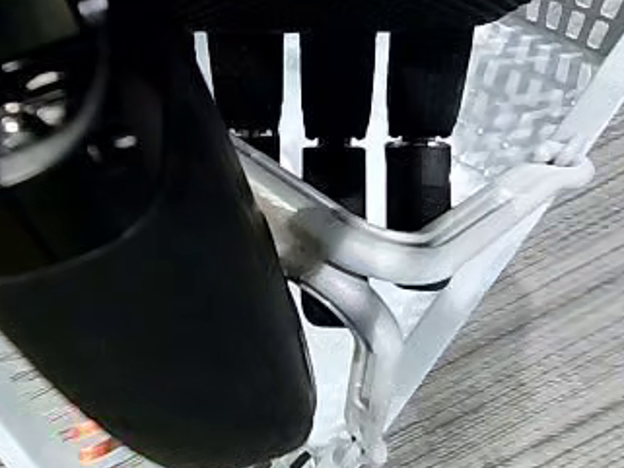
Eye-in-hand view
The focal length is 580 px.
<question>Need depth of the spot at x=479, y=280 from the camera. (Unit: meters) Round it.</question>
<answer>0.23</answer>
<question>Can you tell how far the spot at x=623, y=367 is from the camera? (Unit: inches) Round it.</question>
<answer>22</answer>
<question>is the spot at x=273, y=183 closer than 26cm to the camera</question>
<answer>yes</answer>
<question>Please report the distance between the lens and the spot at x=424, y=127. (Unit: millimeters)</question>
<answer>133</answer>
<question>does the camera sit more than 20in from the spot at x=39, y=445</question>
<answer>no</answer>
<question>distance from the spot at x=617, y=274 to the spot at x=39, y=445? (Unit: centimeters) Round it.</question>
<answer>54</answer>
